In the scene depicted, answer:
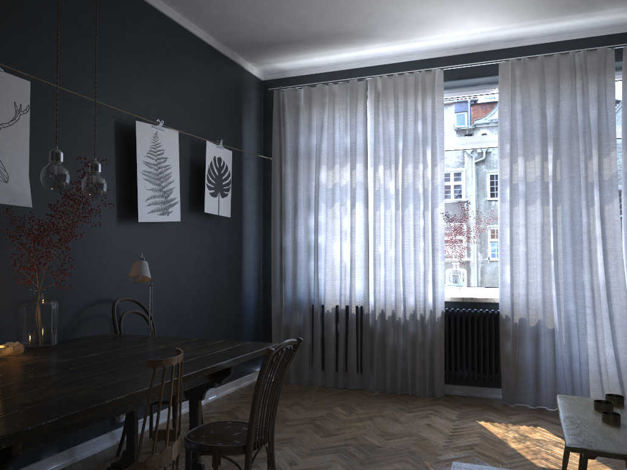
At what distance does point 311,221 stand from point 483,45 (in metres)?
2.13

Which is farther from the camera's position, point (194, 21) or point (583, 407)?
point (194, 21)

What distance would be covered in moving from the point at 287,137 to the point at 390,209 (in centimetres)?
124

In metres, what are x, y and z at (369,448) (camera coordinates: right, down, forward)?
(0.34, 1.31, 3.30)

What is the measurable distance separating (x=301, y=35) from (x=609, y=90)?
2442mm

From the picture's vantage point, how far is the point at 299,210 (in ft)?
16.7

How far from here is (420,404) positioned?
4334mm

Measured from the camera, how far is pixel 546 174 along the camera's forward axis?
4.27 meters

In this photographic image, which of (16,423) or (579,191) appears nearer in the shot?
(16,423)

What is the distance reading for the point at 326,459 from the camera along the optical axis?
3119 mm

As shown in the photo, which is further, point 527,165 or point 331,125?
point 331,125

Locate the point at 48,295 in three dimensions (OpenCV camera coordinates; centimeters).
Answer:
(-145, 33, 298)

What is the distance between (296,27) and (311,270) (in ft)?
6.88

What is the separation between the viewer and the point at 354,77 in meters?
5.12

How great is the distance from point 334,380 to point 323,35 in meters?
2.98

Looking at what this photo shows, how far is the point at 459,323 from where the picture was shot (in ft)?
14.8

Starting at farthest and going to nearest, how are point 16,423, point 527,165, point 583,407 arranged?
1. point 527,165
2. point 583,407
3. point 16,423

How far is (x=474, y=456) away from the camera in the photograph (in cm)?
318

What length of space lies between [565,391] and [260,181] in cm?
325

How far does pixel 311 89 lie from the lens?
5114 millimetres

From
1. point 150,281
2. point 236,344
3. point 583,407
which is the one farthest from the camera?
point 150,281

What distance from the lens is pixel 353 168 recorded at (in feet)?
16.0

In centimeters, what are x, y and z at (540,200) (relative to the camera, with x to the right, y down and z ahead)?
(180, -27, 432)
